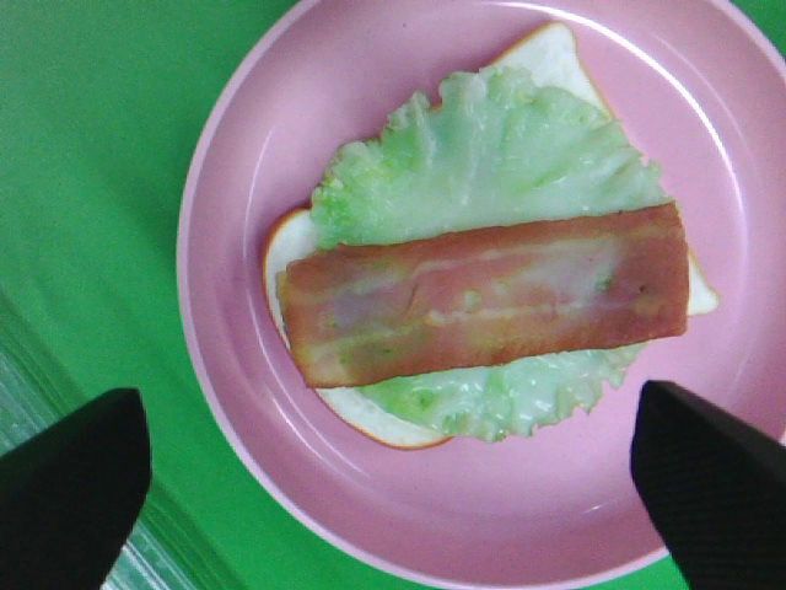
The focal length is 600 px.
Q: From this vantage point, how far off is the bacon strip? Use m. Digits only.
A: 0.180
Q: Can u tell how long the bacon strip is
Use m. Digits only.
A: 0.124
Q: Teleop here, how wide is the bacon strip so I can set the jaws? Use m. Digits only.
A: 0.041
